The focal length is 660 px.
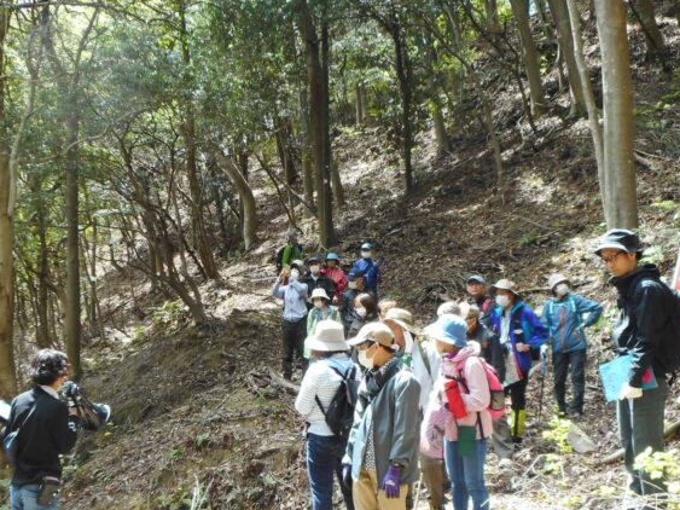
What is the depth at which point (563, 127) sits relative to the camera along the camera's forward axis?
17.3 metres

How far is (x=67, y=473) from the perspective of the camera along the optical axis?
1044 cm

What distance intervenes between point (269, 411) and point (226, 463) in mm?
1486

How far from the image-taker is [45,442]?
5075mm

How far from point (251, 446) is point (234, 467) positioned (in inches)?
21.3

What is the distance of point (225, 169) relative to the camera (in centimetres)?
1899

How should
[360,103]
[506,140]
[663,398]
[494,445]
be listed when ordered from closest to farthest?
[663,398]
[494,445]
[506,140]
[360,103]

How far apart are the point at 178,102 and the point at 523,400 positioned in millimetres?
8688

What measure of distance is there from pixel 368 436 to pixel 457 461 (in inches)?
41.5

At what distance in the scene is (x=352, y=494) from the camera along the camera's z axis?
509 centimetres

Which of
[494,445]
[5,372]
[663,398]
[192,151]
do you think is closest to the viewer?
[663,398]

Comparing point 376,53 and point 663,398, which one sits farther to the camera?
point 376,53

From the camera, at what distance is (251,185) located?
29.2 meters

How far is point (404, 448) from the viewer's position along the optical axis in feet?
14.2

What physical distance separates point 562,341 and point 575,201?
280 inches

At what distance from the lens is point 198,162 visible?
62.3 feet

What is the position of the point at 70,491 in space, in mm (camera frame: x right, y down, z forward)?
(-4238, 3718, 9748)

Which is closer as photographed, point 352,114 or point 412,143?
point 412,143

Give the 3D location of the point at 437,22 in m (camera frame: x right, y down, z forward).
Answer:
(2.61, -6.35, 18.90)

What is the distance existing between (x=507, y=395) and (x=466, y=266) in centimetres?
599

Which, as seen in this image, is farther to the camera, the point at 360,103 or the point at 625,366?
the point at 360,103

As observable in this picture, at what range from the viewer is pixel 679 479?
4.93m

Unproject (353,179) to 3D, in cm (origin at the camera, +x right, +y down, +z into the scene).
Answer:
(41, -268, 2398)
